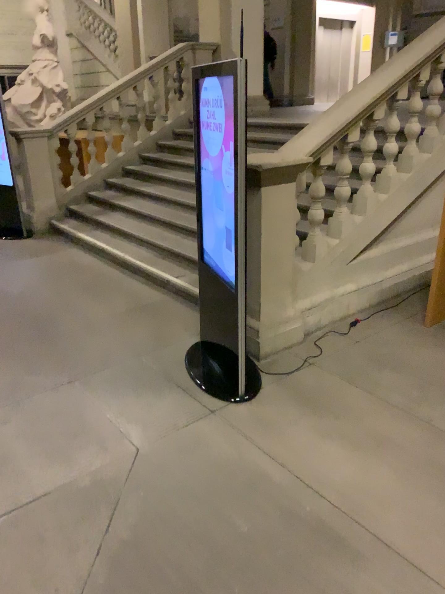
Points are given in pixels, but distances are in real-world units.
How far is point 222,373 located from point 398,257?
2055mm

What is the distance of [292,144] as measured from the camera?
3176 mm

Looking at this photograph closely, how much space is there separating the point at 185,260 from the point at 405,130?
2266 mm

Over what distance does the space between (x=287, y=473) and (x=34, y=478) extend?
119 centimetres

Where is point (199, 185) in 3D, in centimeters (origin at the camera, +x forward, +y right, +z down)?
(309, -14, -66)

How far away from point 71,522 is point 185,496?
1.61 ft

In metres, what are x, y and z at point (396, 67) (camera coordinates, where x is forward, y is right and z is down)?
(3.58, 1.27, -1.62)

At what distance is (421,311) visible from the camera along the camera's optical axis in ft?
13.0

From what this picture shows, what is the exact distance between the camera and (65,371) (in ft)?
10.6

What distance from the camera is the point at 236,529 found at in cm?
204

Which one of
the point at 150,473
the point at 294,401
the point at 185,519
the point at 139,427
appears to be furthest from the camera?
the point at 294,401

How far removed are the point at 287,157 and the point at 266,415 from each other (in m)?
1.54

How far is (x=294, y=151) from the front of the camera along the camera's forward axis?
3105 millimetres

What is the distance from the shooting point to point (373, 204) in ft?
12.7

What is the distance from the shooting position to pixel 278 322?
339cm

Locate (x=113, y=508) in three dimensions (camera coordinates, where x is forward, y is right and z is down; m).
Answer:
(2.15, -0.47, 0.95)

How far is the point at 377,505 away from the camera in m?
2.13

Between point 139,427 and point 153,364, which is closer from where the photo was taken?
point 139,427

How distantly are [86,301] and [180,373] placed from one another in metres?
1.51

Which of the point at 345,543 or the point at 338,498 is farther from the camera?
the point at 338,498

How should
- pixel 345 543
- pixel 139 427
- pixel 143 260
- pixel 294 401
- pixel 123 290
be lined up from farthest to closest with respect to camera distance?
1. pixel 143 260
2. pixel 123 290
3. pixel 294 401
4. pixel 139 427
5. pixel 345 543

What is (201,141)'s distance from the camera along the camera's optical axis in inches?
120

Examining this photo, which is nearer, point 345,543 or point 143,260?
point 345,543
